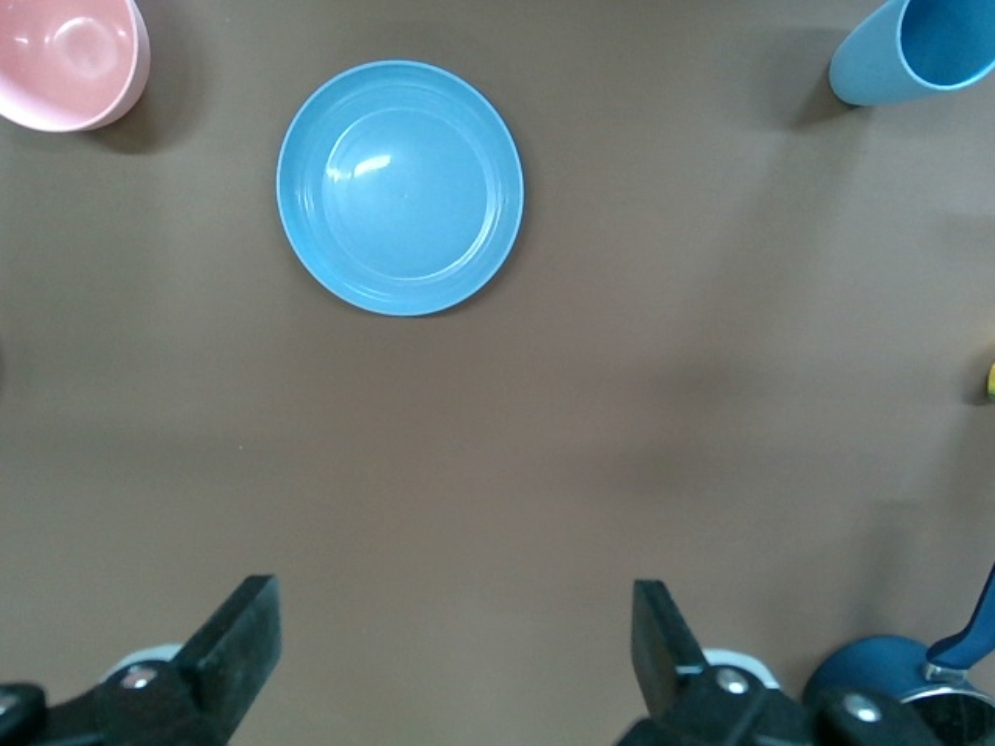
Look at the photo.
Estimate how far the blue plate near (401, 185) sits to the left or right of the gripper tips. Use a full sentence.
=> The TCP must translate sideways to align with the blue plate, by 2.7 inches left.
Moving forward 7.3 inches along where it's aimed, does the hand stay short of the blue plate? Return a boolean.
=> True
I'm the arm. In my wrist camera, how far is the blue plate above or below where I'm pointing? Use a full sentence.
=> To bring the jaws onto the blue plate vertically in the wrist view, the gripper should travel 7.0 inches up.
